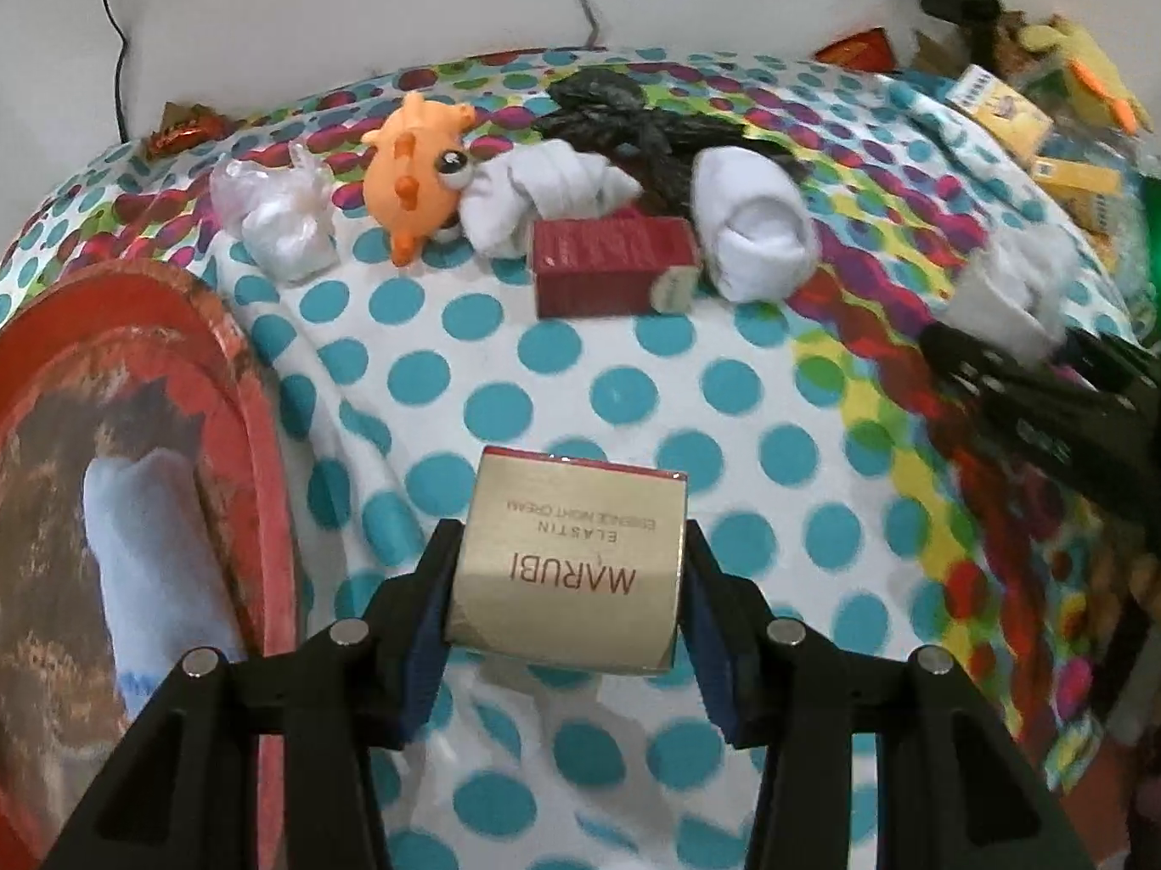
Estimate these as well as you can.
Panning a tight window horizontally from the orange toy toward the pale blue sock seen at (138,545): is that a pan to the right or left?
left
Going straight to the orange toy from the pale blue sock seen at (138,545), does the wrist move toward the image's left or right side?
right
